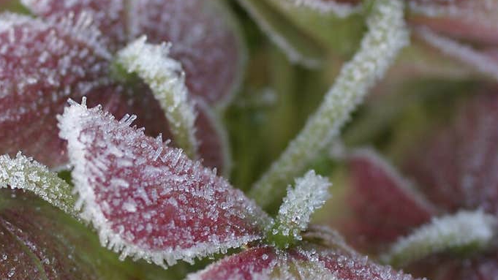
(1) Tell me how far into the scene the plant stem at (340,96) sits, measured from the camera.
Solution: 5 inches.
